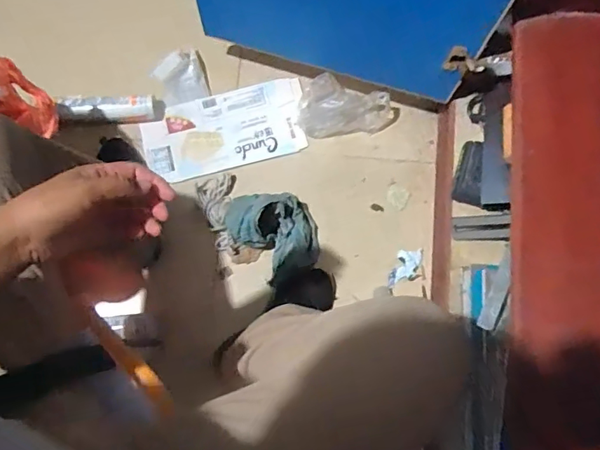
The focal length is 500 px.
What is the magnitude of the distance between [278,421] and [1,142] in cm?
47.8

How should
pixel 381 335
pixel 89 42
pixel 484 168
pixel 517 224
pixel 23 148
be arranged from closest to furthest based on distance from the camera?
pixel 381 335
pixel 23 148
pixel 517 224
pixel 484 168
pixel 89 42

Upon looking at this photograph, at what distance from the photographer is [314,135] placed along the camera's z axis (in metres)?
1.020

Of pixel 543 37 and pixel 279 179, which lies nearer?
pixel 543 37

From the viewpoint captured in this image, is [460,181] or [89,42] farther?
[89,42]

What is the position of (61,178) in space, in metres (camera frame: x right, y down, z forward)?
(-0.204, -0.039, 0.415)

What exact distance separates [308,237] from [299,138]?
218 mm

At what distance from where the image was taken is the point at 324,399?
488 mm

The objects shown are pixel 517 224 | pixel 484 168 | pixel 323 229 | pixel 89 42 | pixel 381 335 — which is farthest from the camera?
pixel 89 42

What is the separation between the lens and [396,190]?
1.009 meters

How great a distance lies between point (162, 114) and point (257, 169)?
0.227 m

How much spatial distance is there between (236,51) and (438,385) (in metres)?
0.828

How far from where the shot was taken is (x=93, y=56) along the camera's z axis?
1.889m

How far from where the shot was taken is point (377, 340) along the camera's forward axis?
1.658 ft

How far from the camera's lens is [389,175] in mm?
1015

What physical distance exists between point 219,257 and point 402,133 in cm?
44.5

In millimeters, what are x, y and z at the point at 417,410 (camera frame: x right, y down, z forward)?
(111, 176, 482)

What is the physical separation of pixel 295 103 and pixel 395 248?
1.160 ft

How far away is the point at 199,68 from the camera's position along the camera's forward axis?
101.6 cm

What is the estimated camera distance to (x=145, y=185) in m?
0.461

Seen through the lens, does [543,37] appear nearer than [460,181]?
Yes

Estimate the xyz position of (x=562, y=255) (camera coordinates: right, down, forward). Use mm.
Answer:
(329, 38, 652)

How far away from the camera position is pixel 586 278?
625mm
